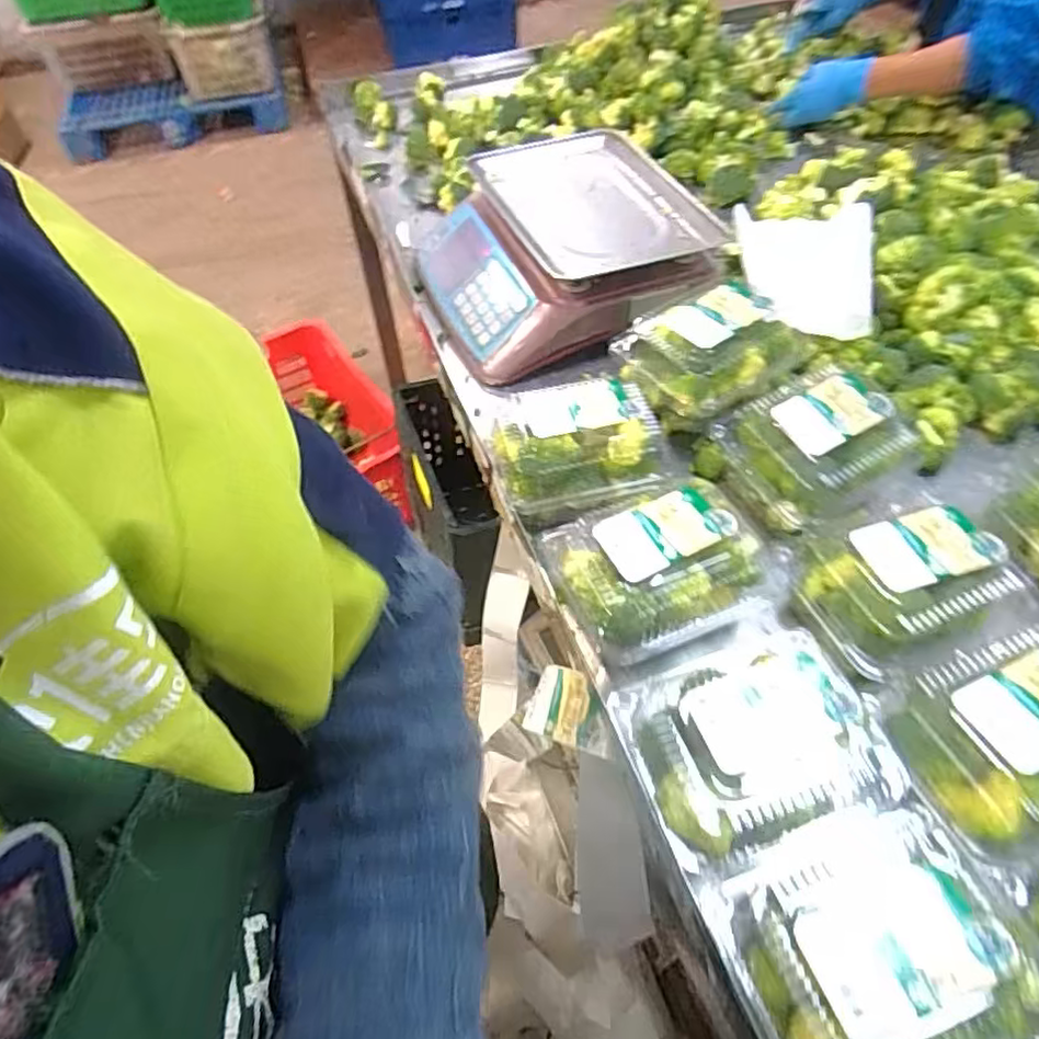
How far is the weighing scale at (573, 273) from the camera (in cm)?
93.8
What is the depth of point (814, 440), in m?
0.643
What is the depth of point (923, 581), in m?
0.545
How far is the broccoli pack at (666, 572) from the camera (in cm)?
60.4
